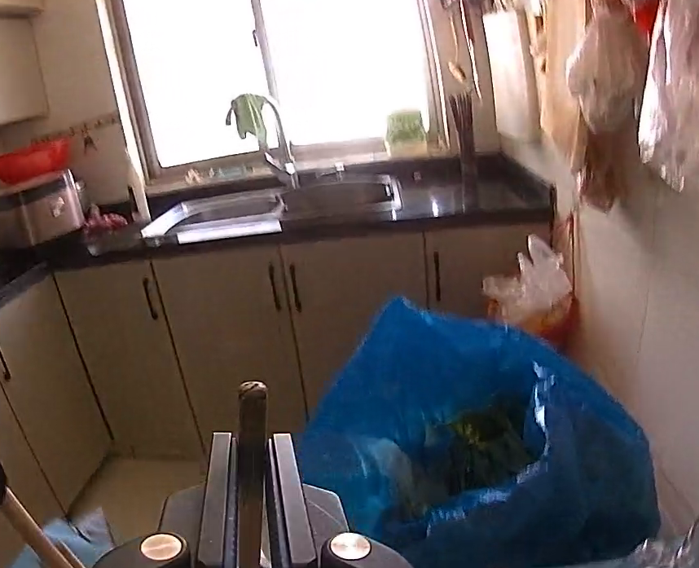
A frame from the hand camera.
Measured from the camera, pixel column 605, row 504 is 19 inches away.
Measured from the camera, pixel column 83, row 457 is 55 inches away.
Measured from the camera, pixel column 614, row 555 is 19 inches away.
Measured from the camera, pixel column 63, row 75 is 63 inches away.
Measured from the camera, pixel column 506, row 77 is 50 inches away.
